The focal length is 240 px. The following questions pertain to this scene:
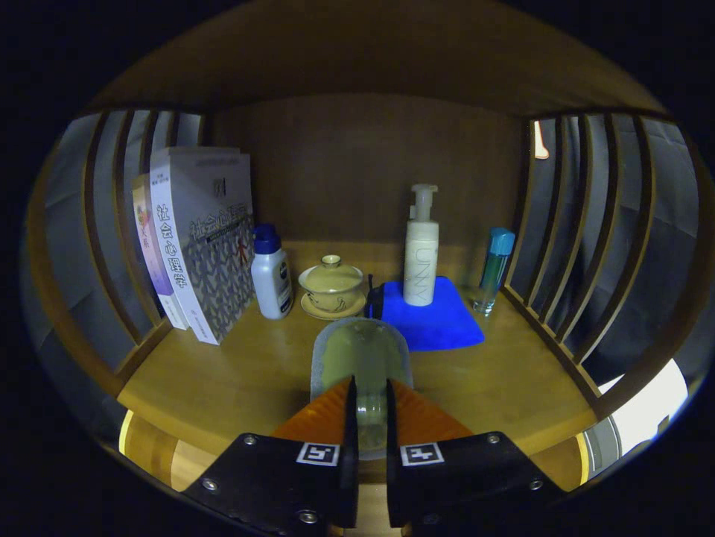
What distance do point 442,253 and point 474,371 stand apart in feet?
0.761

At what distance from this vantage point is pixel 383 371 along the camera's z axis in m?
0.136

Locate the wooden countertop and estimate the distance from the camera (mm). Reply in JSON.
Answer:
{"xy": [222, 388], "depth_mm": 195}

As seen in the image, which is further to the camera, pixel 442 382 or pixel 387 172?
pixel 387 172

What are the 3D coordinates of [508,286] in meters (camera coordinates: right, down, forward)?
(0.271, 0.034, 0.379)

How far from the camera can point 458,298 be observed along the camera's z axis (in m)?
0.331

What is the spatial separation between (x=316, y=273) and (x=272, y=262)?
58 mm

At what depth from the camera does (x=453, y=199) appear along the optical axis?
34.7 cm

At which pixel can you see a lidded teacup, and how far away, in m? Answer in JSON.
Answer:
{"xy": [331, 287], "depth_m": 0.284}

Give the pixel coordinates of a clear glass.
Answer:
(361, 358)

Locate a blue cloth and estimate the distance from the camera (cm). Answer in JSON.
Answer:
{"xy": [437, 322], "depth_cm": 28.3}

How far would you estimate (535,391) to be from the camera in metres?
0.178

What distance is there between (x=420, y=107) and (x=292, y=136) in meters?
0.198

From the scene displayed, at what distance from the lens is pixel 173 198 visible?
6.69 inches

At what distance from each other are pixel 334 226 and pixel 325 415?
323 mm

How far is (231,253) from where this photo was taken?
0.290m

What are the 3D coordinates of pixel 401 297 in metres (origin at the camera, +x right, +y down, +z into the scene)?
(0.061, 0.048, 0.339)

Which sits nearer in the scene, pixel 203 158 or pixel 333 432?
pixel 333 432

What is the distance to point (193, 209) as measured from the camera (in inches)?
8.04

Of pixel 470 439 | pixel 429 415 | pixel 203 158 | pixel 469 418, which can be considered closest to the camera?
pixel 470 439

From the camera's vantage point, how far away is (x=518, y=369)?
0.704 ft
